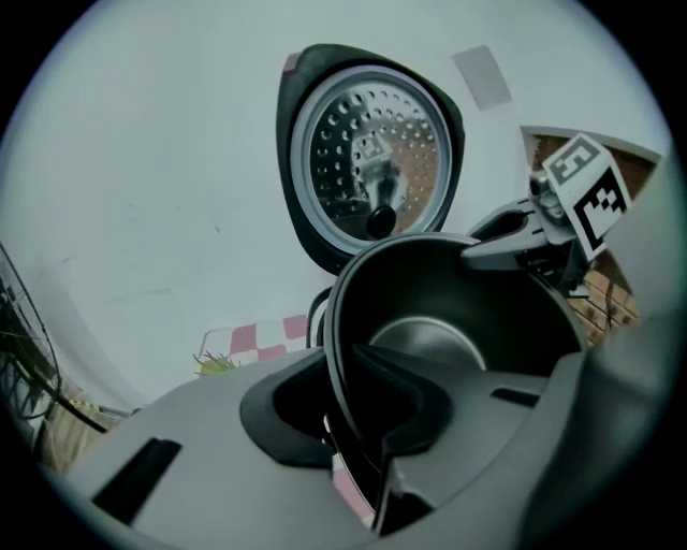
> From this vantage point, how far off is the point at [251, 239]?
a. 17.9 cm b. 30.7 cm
b
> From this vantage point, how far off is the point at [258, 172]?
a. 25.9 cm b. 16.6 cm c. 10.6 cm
a
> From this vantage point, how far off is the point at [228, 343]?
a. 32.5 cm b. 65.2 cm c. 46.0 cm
a
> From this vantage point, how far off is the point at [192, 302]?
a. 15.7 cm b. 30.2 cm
b
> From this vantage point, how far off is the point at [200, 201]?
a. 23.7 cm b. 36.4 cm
a
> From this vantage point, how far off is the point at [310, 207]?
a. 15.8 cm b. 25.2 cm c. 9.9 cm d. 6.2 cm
a
